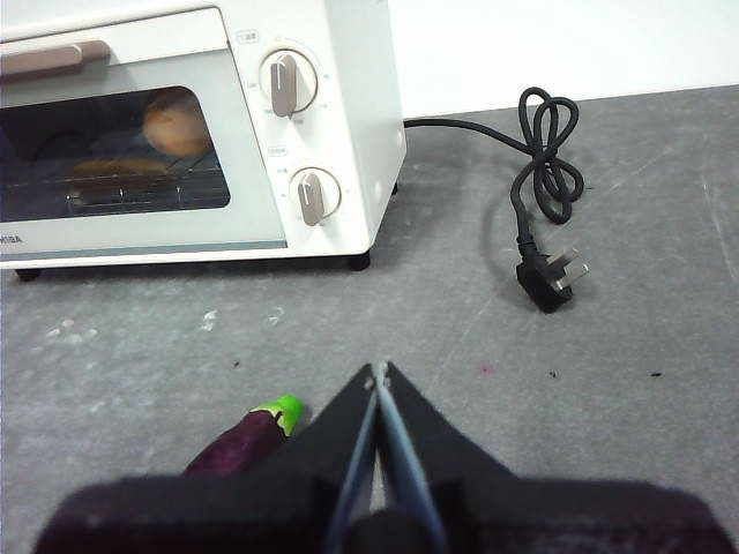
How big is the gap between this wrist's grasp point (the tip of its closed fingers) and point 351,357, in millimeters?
197

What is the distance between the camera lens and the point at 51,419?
1.047 ft

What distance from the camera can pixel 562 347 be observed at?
307mm

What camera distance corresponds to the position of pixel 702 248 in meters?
0.370

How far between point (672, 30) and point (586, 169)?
268mm

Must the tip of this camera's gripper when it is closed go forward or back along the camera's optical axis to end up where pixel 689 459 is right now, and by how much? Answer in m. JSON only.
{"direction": "forward", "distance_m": 0.101}

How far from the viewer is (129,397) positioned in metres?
0.326

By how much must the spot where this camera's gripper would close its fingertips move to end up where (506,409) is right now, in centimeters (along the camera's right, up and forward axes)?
(6.7, -4.4, 14.0)

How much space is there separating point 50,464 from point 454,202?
37.0 cm

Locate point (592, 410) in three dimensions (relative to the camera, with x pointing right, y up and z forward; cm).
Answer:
(10.9, -6.9, 26.6)

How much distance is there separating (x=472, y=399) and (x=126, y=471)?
188 millimetres

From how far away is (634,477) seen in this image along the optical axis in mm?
231

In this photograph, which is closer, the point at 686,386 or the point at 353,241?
the point at 686,386

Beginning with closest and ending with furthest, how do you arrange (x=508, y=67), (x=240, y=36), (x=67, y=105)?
(x=240, y=36)
(x=67, y=105)
(x=508, y=67)

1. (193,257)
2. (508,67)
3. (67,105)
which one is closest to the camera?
(67,105)

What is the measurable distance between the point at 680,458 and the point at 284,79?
288 mm

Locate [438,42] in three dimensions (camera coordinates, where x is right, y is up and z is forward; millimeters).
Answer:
(77, 303, 677)

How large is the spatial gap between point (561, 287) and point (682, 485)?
0.426ft

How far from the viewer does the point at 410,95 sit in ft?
2.364

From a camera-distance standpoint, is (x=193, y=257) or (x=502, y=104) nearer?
(x=193, y=257)

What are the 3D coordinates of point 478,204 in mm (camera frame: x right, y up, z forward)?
(93, 66, 483)

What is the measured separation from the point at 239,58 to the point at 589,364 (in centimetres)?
27.4

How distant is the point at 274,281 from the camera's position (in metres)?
0.419

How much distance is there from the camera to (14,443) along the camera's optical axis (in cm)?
30.5

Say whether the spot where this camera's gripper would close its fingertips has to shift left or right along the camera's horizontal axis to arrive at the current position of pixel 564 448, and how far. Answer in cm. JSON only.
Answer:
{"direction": "right", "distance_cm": 8.8}

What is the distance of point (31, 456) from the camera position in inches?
11.61

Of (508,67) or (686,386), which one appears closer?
(686,386)
